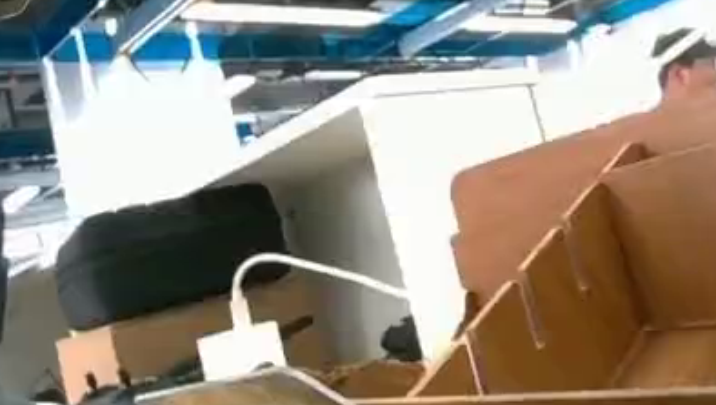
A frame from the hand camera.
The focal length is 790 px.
> Pixel (489, 266) is how far from pixel (549, 331), in cm?
9.0
> Calculate the distance from pixel (553, 206) to pixel (675, 218). Give it in cm.
6.0
> Quick one: pixel (518, 327) or pixel (489, 266), which is farther out from the camera?
pixel (489, 266)
> Which one is more in the foreground, pixel (675, 218) or pixel (553, 206)?
pixel (675, 218)
> What's the distance to pixel (549, 331) from the camera position, in cm?
22.4
